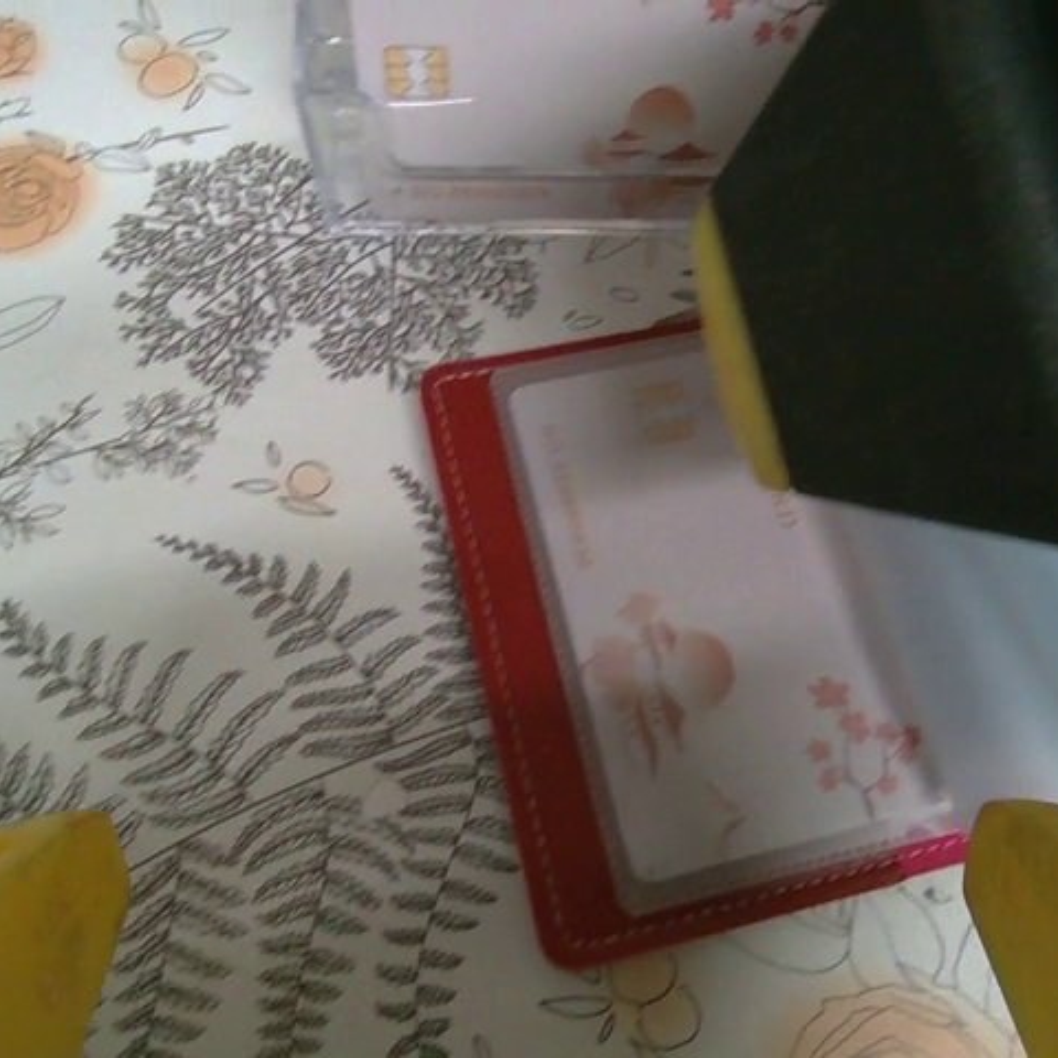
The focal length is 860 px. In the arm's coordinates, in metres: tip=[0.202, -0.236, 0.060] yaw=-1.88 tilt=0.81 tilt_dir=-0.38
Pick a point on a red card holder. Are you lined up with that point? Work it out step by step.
Red card holder: at (585, 926)
Going straight down, the gripper lands at: (527, 845)
Gap right in the picture: about 0.009 m
Gap up in the picture: about -0.013 m
Picture right, in the arm's axes = (cos(yaw), sin(yaw)) = (cos(-1.88), sin(-1.88)) = (-0.304, -0.953)
Picture up, in the arm's axes = (-sin(yaw), cos(yaw)) = (0.953, -0.304)
Move = gap right * picture right + gap up * picture up = 0.009 * (-0.304, -0.953) + (-0.013) * (0.953, -0.304) = (-0.015, -0.005) m
Goal = tip + move = (0.202, -0.236) + (-0.015, -0.005) = (0.187, -0.241) m
Distance to move = sqrt((-0.015)^2 + (-0.005)^2) = 0.016 m
Lined up (within 0.02 m)? 0.016 < 0.02, so yes
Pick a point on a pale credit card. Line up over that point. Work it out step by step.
Pale credit card: at (748, 732)
Going straight down, the gripper lands at: (527, 845)
Gap right in the picture: about 0.038 m
Gap up in the picture: about 0.017 m
Picture right, in the arm's axes = (cos(yaw), sin(yaw)) = (cos(-1.88), sin(-1.88)) = (-0.304, -0.953)
Picture up, in the arm's axes = (-sin(yaw), cos(yaw)) = (0.953, -0.304)
Move = gap right * picture right + gap up * picture up = 0.038 * (-0.304, -0.953) + 0.017 * (0.953, -0.304) = (0.005, -0.041) m
Goal = tip + move = (0.202, -0.236) + (0.005, -0.041) = (0.207, -0.277) m
Distance to move = sqrt(0.005^2 + (-0.041)^2) = 0.041 m
Lined up before moving (within 0.02 m)? 0.041 >= 0.02, so no
